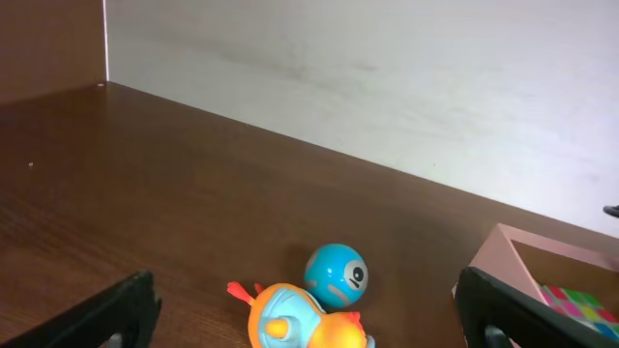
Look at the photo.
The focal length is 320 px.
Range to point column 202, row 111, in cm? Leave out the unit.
64.7

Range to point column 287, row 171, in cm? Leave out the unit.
51.0

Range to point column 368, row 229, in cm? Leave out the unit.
42.5

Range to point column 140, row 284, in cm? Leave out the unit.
8.6

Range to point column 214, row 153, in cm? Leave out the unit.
50.8

